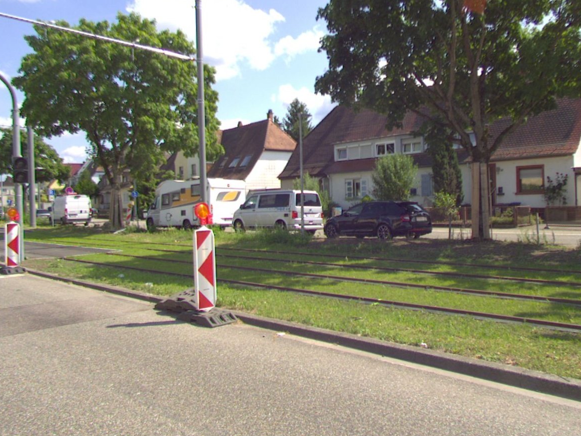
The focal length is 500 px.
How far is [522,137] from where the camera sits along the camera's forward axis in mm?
27647

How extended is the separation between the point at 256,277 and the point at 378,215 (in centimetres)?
754

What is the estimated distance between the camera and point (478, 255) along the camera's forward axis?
12.7 m

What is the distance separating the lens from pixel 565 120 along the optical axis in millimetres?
26294

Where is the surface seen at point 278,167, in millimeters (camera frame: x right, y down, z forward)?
(-1097, -4716, 48335)

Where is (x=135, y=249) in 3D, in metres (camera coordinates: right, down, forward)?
(-6.23, 1.21, 20.79)

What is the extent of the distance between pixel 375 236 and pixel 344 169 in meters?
19.6

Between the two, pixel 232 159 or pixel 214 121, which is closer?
pixel 214 121

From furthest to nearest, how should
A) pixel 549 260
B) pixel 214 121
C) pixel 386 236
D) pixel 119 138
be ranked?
pixel 214 121 → pixel 119 138 → pixel 386 236 → pixel 549 260

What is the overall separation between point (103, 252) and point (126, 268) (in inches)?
244

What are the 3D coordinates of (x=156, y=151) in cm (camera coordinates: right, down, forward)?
(-819, -399, 3127)

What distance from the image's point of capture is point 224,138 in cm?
5658

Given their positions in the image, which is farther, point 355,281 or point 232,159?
point 232,159

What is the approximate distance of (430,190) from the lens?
31192 millimetres

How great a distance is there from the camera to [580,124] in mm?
25488

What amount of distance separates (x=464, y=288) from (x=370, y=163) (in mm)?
27286

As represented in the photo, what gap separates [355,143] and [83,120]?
18064mm

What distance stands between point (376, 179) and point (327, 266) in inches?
697

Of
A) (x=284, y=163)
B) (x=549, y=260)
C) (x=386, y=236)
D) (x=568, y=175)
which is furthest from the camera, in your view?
(x=284, y=163)

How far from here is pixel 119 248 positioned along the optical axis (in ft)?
70.6

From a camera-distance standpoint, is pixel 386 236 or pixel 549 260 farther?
pixel 386 236

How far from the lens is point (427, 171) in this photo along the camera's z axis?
103 feet

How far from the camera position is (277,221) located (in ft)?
70.6
